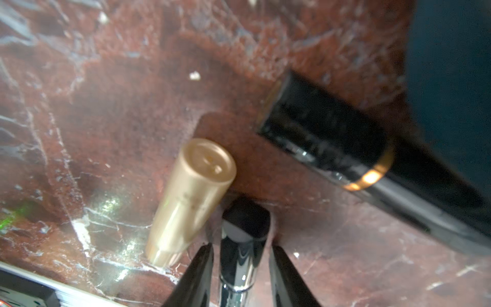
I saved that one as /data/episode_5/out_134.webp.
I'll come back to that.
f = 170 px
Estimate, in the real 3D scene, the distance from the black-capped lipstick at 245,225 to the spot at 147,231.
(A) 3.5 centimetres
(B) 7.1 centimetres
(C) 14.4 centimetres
(B)
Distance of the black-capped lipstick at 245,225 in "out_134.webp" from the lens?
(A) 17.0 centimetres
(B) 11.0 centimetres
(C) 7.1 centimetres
(C)
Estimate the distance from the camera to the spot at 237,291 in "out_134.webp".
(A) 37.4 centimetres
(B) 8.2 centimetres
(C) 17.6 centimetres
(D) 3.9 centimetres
(B)
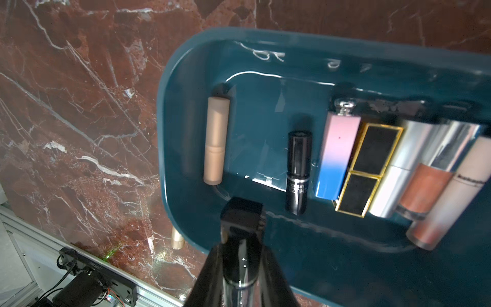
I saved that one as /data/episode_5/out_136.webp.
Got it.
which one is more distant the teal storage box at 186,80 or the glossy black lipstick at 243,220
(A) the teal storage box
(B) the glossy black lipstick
(A)
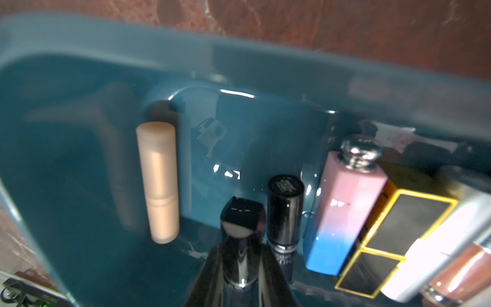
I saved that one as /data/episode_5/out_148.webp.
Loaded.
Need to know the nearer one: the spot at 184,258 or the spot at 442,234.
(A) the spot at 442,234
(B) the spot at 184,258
(A)
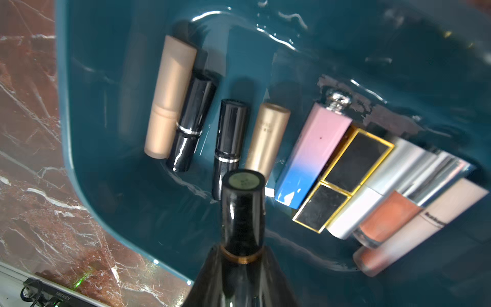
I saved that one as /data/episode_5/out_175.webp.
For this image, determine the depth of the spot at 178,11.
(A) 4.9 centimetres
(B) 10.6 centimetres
(B)
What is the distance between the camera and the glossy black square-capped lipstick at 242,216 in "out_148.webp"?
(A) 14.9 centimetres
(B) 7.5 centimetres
(B)
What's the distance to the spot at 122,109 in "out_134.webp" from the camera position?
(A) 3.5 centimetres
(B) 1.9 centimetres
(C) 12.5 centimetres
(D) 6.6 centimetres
(D)
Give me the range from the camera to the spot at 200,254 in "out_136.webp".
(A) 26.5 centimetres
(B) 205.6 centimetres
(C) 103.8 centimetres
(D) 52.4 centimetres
(A)
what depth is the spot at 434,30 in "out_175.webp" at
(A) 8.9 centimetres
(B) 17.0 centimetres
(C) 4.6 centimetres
(A)
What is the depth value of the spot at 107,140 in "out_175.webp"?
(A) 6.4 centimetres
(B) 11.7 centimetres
(B)
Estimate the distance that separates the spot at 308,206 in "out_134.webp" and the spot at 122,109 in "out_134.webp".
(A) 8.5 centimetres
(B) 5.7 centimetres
(A)
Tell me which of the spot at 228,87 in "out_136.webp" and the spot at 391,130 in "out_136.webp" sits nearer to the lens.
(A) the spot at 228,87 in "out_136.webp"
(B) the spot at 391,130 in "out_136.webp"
(B)
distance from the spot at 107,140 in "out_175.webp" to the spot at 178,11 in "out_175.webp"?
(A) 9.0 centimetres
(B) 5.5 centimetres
(A)
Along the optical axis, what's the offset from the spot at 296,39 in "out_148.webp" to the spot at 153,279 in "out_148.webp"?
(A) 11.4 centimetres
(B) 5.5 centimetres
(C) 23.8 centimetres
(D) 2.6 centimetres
(B)
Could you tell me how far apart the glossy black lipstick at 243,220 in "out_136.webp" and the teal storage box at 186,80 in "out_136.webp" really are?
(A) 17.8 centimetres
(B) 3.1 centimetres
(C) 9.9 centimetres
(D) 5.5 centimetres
(C)
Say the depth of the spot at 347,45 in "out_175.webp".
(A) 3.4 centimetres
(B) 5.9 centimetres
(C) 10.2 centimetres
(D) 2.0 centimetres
(C)
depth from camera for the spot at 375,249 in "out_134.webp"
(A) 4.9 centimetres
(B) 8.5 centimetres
(B)
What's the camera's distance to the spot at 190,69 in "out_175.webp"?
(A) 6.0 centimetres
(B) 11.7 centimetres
(B)
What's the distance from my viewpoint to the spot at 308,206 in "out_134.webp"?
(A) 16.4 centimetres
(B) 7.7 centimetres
(B)
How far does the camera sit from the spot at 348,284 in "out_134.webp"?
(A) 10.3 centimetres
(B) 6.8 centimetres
(A)
